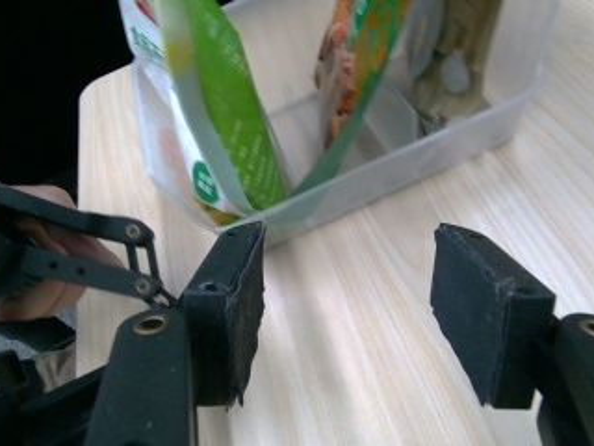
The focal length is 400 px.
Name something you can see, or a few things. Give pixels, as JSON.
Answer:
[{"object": "clear plastic tub", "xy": [435, 155]}]

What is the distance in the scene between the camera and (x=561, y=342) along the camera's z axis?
2.56 inches

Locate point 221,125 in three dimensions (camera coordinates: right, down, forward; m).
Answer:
(-0.039, -0.051, 0.213)

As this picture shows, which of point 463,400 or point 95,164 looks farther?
point 95,164

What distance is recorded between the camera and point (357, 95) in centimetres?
18.8

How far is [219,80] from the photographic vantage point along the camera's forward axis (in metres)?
0.211

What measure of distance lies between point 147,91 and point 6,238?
5.57 inches

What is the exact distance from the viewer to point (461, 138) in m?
0.241

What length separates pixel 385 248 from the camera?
0.258 meters

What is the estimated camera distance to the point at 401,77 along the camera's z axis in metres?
0.326

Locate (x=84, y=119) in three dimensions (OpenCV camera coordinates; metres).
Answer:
(-0.218, -0.106, 0.418)

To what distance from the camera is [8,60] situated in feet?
2.733

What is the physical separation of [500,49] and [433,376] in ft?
0.703

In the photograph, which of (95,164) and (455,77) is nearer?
(455,77)

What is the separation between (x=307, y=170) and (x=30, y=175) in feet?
3.504

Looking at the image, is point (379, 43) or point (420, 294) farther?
point (420, 294)

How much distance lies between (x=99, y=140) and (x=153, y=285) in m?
0.283

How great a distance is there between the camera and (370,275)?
0.251 m
